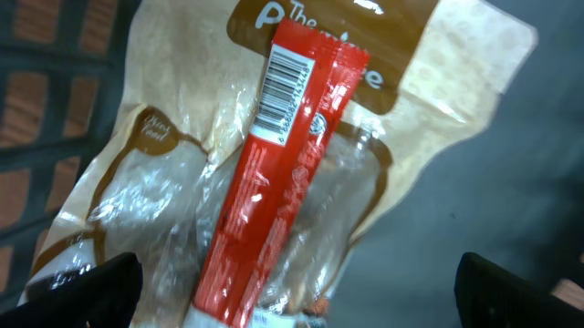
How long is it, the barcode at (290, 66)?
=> I make the barcode at (290, 66) about 3.5 centimetres.
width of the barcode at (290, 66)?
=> Probably around 1.6 centimetres.
